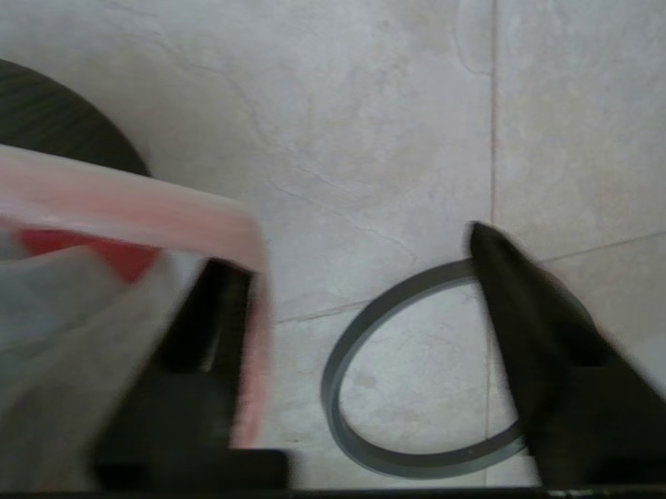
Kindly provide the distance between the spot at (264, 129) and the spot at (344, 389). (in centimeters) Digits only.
24.6
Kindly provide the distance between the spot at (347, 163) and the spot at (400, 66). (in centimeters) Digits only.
6.8
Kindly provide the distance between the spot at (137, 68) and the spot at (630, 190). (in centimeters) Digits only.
36.5
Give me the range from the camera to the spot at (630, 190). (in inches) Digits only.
13.7
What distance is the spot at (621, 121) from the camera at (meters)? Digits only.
0.317
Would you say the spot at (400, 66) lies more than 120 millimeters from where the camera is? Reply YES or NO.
YES
